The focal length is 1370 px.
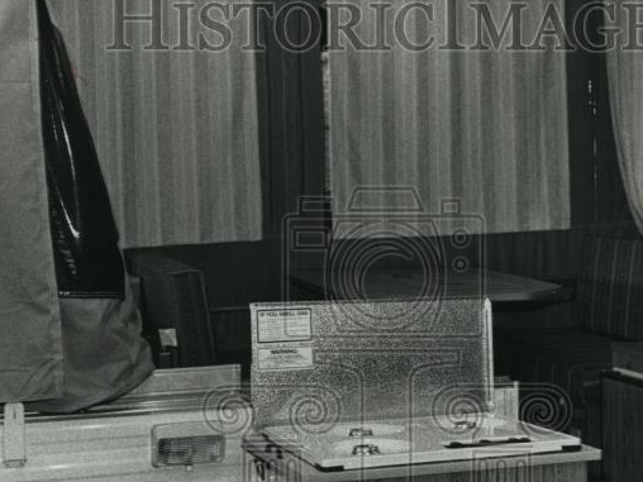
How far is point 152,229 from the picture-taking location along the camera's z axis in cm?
589

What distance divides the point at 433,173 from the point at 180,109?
1.20 m

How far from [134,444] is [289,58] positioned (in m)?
3.03

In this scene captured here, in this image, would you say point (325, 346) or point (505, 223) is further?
point (505, 223)

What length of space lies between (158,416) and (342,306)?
0.60 metres

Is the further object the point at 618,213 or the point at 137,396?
the point at 618,213

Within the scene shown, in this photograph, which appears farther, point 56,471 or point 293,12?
point 293,12

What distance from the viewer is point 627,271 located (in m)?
5.83

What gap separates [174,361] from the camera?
154 inches

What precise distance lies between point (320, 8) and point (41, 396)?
10.6ft

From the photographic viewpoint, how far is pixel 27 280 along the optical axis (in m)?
3.26

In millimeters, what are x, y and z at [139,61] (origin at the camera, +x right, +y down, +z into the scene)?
(-774, -768, 5882)

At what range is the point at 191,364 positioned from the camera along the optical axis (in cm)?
402

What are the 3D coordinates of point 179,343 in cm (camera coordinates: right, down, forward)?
(-42, 30, 401)

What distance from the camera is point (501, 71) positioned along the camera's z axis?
635 centimetres

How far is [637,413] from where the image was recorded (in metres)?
4.33

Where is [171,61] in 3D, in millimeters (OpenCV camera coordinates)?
(-645, -774, 5927)

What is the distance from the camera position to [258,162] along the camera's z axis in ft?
19.9

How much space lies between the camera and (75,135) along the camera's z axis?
3.40 m

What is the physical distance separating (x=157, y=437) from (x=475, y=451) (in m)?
0.79

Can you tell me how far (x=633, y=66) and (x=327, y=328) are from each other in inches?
109
